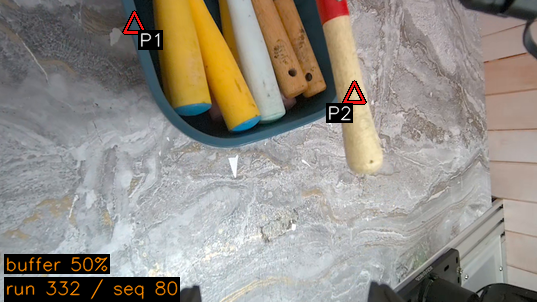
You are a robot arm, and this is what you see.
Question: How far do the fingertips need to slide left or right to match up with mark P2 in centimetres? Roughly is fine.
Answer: 4 centimeters right

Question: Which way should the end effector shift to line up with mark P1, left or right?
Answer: Left

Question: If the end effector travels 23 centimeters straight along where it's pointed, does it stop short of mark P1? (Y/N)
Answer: N

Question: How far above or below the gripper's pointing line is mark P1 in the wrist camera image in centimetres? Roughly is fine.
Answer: 8 centimeters up

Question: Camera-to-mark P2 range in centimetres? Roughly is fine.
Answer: 14 centimeters

